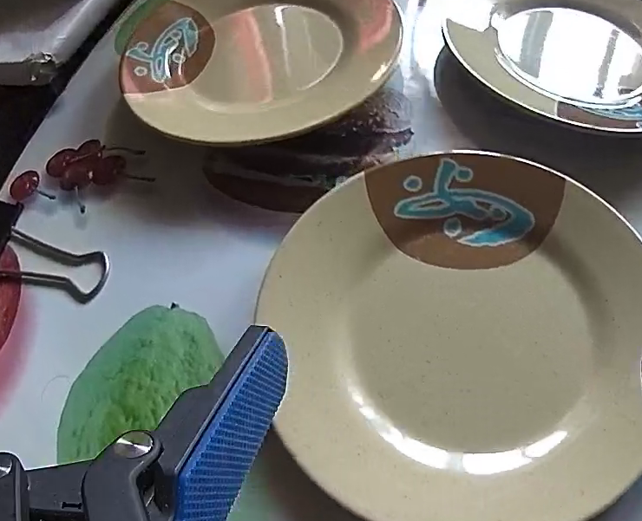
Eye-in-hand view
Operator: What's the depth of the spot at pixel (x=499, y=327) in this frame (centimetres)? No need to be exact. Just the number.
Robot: 18
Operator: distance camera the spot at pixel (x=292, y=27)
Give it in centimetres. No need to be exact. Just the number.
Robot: 27
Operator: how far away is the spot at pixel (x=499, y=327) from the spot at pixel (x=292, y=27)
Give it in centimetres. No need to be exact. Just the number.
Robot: 19
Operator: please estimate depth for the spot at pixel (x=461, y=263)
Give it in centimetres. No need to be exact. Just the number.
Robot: 19
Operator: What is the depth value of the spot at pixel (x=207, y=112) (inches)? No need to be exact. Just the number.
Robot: 9
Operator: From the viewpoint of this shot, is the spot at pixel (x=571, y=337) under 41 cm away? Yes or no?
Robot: yes
